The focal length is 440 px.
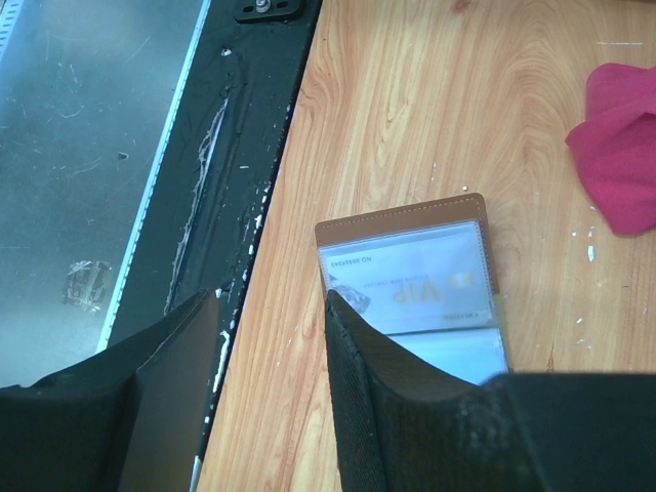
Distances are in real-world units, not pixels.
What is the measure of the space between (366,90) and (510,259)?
16.2 centimetres

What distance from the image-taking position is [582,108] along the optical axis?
0.281m

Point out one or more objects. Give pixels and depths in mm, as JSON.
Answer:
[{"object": "black rail", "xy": [263, 123], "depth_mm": 361}]

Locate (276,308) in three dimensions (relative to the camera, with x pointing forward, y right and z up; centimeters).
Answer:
(31.7, -3.8, -4.5)

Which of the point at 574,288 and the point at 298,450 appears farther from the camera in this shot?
the point at 298,450

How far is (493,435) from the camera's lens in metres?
0.035

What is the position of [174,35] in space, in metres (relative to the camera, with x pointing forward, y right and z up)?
(0.426, -0.154, 0.212)

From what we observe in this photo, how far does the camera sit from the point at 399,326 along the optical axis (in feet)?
0.892

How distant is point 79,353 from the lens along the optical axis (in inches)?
14.45

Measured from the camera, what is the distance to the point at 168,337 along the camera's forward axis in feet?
0.318

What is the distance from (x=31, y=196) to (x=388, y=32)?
398 mm

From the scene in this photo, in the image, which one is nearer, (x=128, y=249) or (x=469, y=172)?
(x=469, y=172)

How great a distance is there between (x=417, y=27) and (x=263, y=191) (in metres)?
0.168

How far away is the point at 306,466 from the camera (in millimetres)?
282

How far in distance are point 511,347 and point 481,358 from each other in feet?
0.068

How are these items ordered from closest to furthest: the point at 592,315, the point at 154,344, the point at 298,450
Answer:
the point at 154,344
the point at 592,315
the point at 298,450

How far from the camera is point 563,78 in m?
0.289

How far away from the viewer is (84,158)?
1.407 feet
